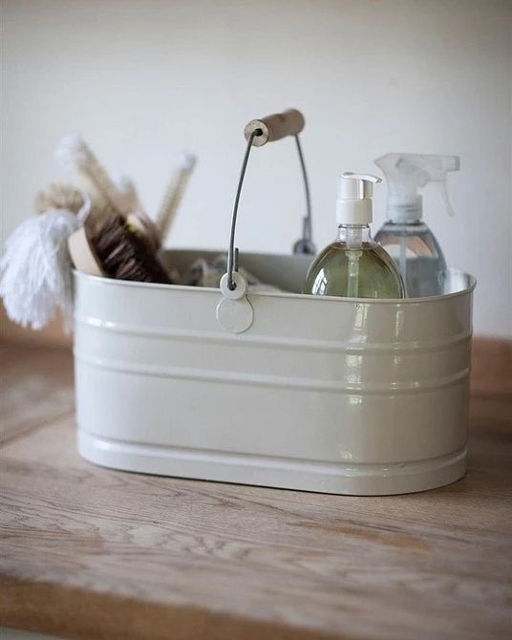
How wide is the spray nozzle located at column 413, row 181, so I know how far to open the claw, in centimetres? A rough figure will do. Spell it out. Eight centimetres
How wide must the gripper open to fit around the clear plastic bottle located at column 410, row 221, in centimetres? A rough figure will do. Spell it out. Six centimetres
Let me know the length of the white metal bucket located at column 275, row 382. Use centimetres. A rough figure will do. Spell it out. Thirty-six centimetres
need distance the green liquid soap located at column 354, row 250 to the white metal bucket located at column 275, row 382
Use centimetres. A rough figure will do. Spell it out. Fourteen centimetres
